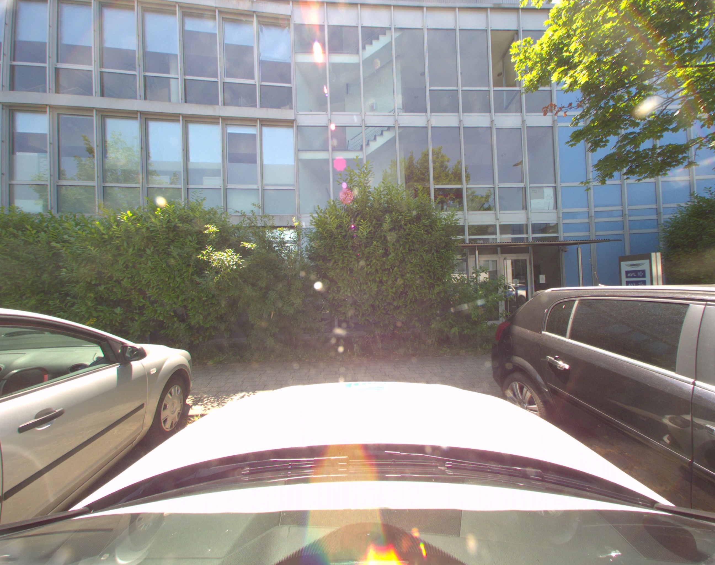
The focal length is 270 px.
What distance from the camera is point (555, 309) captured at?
2.33m

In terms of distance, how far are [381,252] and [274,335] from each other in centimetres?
298

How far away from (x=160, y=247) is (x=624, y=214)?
47.6 ft

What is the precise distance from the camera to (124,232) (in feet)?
15.6

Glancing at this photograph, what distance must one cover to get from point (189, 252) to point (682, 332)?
20.0ft

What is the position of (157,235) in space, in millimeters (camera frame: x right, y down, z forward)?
(-3683, -805, 4818)

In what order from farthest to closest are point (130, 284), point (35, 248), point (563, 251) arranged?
point (563, 251)
point (35, 248)
point (130, 284)

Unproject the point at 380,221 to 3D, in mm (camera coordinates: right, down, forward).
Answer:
(366, -1214, 5508)

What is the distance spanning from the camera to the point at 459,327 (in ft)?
18.9

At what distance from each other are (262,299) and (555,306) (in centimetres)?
440

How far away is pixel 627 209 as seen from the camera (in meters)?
9.96

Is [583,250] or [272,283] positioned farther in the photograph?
[583,250]

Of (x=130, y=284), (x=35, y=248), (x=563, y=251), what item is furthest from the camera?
(x=563, y=251)

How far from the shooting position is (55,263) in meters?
5.24

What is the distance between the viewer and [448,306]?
622cm

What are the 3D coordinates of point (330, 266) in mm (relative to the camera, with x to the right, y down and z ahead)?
(-645, -295, 5458)

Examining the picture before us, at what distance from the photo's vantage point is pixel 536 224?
34.1ft

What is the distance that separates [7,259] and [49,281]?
0.67 m

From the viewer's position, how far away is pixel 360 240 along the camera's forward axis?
5.04 metres

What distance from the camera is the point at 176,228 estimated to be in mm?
5125

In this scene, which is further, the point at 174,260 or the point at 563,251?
the point at 563,251

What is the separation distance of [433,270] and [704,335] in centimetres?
422

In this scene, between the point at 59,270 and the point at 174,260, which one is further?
the point at 59,270
